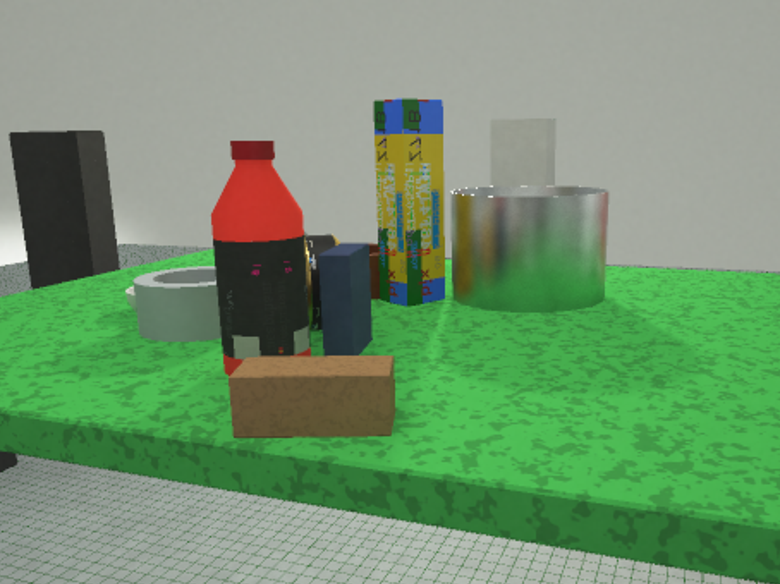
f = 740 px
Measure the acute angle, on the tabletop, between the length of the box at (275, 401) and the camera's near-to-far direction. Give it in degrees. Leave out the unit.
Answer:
85
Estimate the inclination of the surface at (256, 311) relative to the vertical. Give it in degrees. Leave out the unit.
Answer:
0
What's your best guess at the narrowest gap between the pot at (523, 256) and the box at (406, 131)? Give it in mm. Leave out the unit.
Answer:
8
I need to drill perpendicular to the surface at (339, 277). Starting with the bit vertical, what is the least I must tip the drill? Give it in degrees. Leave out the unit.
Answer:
90
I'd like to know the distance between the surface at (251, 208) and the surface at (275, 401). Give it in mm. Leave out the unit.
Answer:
153
